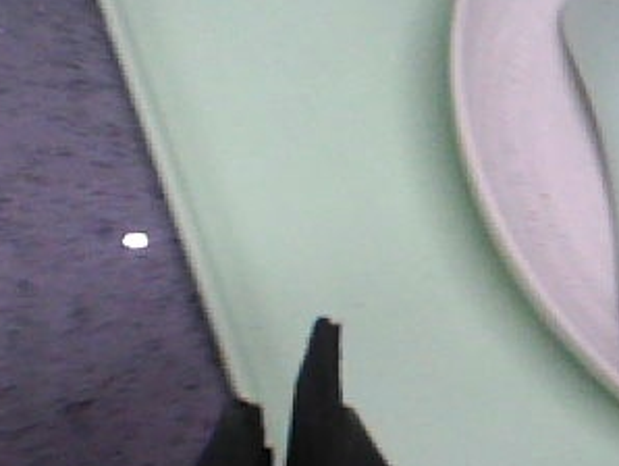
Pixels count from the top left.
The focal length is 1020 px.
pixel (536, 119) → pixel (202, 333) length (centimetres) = 11.8
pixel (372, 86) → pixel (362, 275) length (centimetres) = 6.1
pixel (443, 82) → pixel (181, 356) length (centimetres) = 11.7
